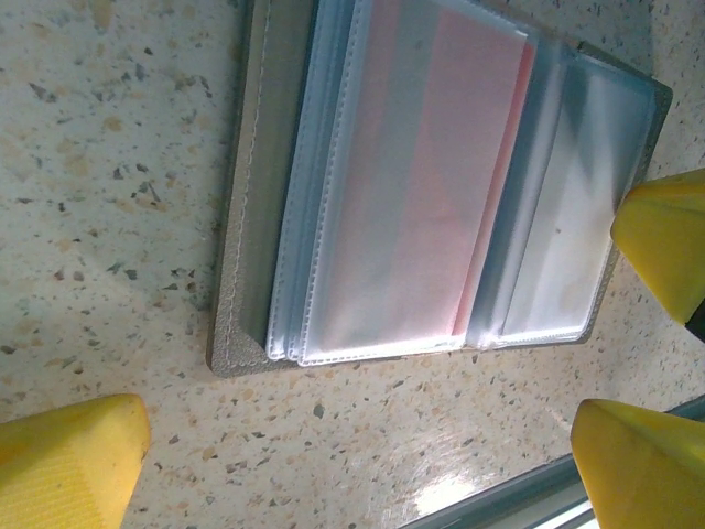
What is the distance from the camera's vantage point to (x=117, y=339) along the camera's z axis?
0.096 meters

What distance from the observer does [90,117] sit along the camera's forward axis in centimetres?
8.2

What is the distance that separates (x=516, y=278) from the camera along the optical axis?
141 millimetres

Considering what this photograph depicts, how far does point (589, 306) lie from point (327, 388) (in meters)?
0.111

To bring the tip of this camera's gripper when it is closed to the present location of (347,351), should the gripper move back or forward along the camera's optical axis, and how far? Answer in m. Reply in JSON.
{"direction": "forward", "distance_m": 0.021}

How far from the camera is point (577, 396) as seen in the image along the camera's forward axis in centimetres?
19.9

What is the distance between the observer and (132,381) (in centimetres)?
10.0

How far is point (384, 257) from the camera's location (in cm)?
11.2

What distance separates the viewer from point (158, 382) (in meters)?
0.103

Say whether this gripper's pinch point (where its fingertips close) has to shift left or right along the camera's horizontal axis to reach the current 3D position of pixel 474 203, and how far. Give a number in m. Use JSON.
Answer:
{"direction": "right", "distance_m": 0.033}

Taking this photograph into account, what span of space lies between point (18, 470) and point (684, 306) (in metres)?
0.157

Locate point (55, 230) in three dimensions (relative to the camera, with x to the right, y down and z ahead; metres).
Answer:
(-0.059, -0.007, 0.085)

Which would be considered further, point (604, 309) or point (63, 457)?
point (604, 309)

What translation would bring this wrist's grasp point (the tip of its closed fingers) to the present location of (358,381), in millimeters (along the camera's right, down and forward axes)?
(1, 2, 40)

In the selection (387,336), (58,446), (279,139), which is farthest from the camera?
(387,336)

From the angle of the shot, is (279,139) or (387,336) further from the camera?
(387,336)

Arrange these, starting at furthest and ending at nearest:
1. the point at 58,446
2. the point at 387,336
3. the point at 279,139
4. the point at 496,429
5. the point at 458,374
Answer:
the point at 496,429 → the point at 458,374 → the point at 387,336 → the point at 279,139 → the point at 58,446

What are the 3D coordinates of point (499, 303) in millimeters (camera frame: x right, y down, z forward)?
(48, 13, 140)

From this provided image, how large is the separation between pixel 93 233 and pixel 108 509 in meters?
0.054

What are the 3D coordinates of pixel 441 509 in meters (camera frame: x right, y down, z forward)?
(0.036, 0.100, 0.174)

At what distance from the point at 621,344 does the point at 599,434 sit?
14.5cm

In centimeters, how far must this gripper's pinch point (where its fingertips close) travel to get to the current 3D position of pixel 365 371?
4.0

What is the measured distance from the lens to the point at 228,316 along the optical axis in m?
0.098

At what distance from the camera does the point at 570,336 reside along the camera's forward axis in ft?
0.555

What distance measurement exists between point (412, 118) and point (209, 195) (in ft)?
0.168

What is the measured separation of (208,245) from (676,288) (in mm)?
131
